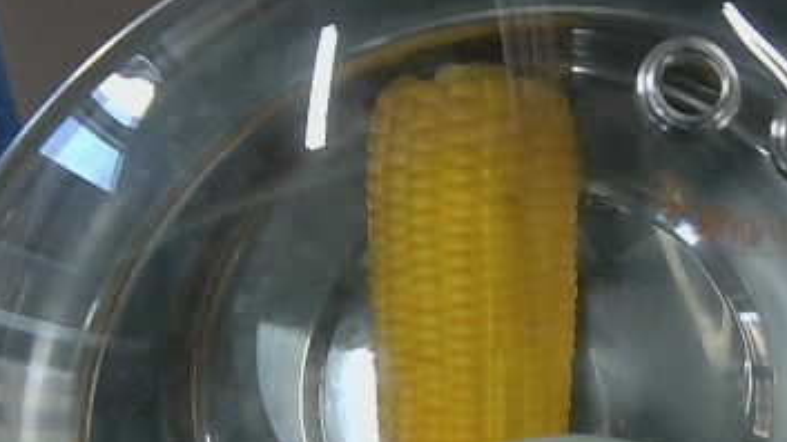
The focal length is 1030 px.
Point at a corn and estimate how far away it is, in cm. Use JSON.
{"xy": [471, 148], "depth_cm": 23.3}
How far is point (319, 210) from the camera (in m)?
0.256
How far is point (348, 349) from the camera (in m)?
0.285
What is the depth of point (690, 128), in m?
0.243
